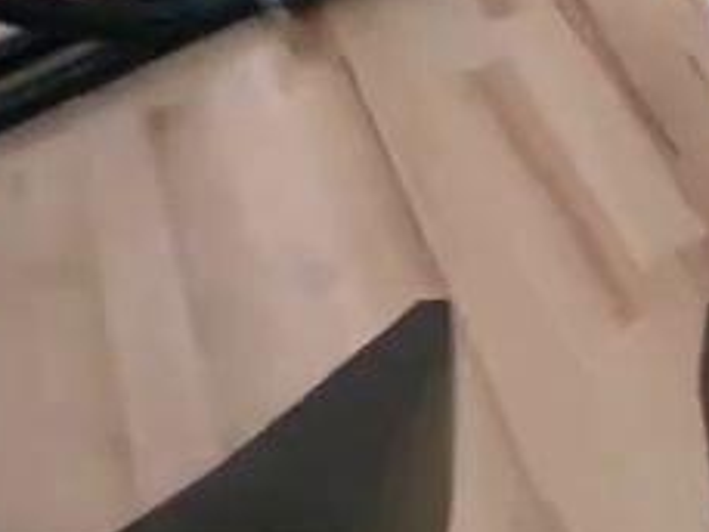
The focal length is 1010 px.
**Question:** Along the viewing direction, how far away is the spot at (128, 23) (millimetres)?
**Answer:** approx. 682 millimetres

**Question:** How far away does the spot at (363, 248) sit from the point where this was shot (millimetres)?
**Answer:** approx. 569 millimetres

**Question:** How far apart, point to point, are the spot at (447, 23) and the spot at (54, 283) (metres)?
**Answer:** approx. 0.289 metres

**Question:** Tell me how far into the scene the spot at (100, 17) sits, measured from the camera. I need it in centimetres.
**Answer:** approx. 67.3 centimetres

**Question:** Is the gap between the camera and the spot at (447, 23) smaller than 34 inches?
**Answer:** yes

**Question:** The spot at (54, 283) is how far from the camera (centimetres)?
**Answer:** approx. 63.3 centimetres

